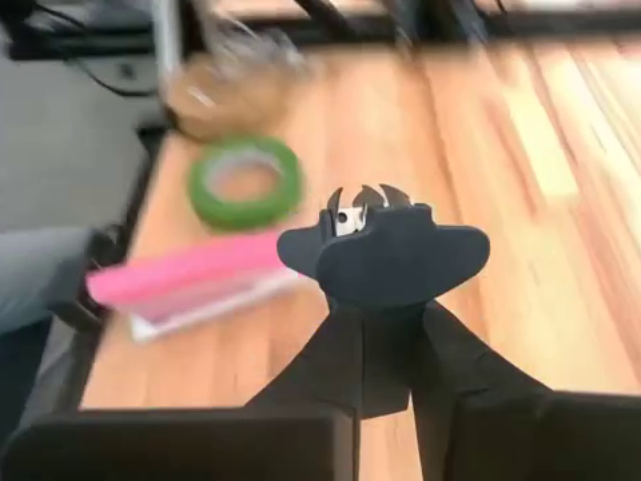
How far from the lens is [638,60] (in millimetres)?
589

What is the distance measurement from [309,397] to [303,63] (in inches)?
23.66

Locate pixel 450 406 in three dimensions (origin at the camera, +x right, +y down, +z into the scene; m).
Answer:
(0.019, 0.025, 0.063)

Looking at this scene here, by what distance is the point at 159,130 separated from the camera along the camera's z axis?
1.796 feet

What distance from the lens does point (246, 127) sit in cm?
52.1

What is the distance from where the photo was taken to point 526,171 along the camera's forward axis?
0.47 meters

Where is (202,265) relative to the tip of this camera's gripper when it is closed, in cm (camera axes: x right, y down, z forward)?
(-10.7, 0.0, 23.5)

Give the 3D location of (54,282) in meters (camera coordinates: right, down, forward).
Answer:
(-0.216, 0.034, 0.359)

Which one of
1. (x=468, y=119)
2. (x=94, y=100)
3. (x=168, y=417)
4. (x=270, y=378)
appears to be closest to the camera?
(x=168, y=417)

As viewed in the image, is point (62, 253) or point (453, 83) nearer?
point (453, 83)

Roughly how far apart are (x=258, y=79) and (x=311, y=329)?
1.090 feet

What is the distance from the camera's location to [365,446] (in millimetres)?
317

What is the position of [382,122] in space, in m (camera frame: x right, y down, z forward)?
(0.078, -0.147, 0.539)

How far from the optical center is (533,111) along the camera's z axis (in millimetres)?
535

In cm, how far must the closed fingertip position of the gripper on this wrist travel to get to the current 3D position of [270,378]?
26.7

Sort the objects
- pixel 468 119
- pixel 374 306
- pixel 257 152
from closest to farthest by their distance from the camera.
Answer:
pixel 374 306 < pixel 257 152 < pixel 468 119

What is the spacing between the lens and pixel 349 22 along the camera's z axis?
2.110 feet

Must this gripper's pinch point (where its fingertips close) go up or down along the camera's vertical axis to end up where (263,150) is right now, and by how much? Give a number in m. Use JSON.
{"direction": "up", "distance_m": 0.120}

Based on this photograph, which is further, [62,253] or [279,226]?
[62,253]

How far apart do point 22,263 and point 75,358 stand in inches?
16.89

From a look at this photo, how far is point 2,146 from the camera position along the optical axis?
1.91 m

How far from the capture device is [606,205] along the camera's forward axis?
440mm

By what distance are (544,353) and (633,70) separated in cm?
46.9

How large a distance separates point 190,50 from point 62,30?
0.23 metres

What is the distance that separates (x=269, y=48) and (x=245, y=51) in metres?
0.03

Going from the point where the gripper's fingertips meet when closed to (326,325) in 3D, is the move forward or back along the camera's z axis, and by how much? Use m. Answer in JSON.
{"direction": "back", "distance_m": 0.020}
